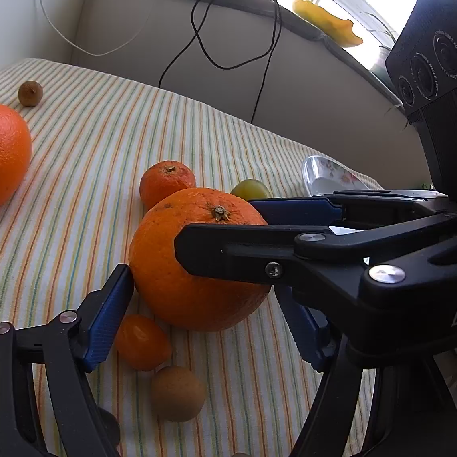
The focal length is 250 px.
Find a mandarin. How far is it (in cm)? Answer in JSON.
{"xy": [167, 181], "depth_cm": 15.2}
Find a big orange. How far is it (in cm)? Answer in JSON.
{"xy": [182, 297], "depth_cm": 9.0}
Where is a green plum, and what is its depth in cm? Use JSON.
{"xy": [250, 190], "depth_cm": 18.3}
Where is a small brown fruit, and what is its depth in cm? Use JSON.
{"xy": [30, 93], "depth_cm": 17.0}
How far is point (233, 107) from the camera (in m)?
0.51
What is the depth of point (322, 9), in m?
0.35
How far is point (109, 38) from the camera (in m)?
0.38
